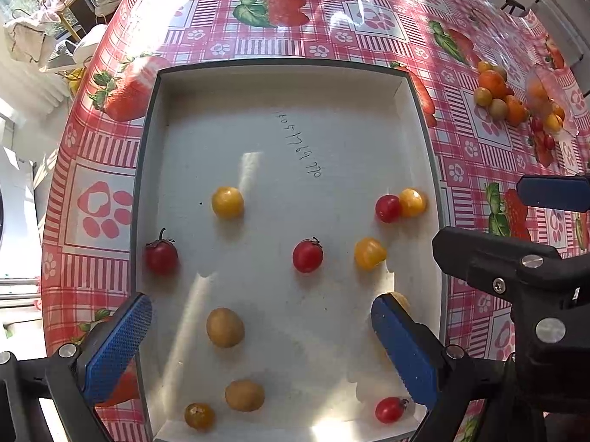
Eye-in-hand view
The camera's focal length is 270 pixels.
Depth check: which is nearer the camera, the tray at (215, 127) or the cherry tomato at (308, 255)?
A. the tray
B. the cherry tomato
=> B
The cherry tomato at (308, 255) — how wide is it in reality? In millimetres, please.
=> 20 mm
